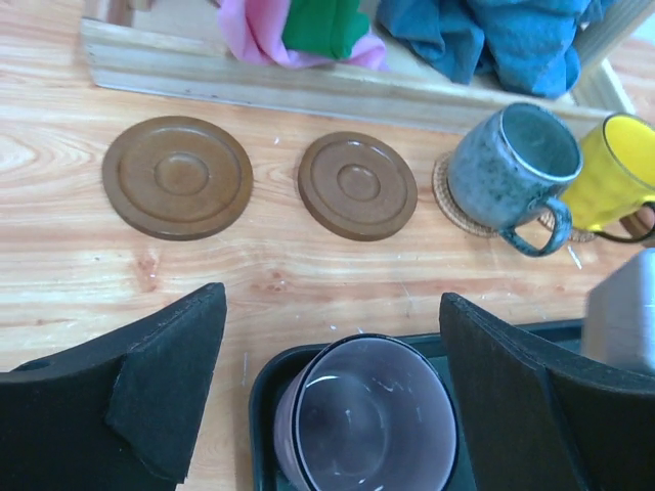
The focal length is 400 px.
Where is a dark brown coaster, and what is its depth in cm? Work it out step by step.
Location: (176, 173)
Opposite edges: (103, 178), (252, 178)
Size in pixels = 252 - 103 = 149 px
Real size ~ 10.7 cm
Depth = focal length * real size / size in pixels = 400 * 10.7 / 149 = 28.7 cm
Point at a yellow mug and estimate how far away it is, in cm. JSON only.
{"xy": [615, 183], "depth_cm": 35.0}
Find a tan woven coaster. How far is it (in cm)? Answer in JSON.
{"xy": [446, 204], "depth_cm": 37.9}
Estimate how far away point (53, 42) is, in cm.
33.4
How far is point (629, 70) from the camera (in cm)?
61.9
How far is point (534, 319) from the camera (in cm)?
35.9
